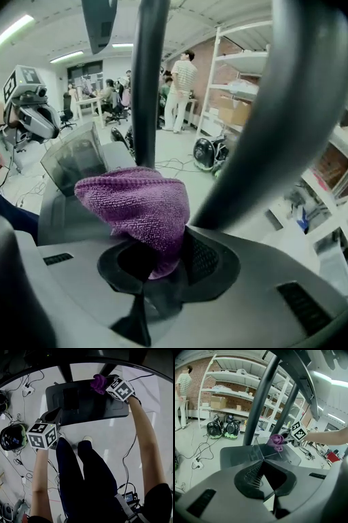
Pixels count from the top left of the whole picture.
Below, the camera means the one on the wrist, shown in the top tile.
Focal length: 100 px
1. Measure how far the spot at pixel (129, 143) and the cloth at (137, 204) are from each other. (Unit: cm)
roughly 134.7 centimetres
2. How much extra depth does the spot at pixel (184, 150) have over the cloth at (137, 204)? (Unit: cm)
Approximately 155.0 centimetres.
3. If I'm looking through this camera, how far away is the spot at pixel (139, 227)? (Unit: cm)
Estimated at 6.4 centimetres.
4. Distance of the pole at (147, 81) from camera < 20 centimetres?
yes
5. For the log: distance between the spot at pixel (96, 188) and the pole at (147, 81)? (Unit: cm)
About 16.7 centimetres.
6. Find which of the spot at pixel (250, 233) and the spot at pixel (129, 143) lies farther from the camera.
the spot at pixel (129, 143)
7. Need depth of the spot at pixel (132, 162) from the camera. (Unit: cm)
That's 22.6 centimetres.
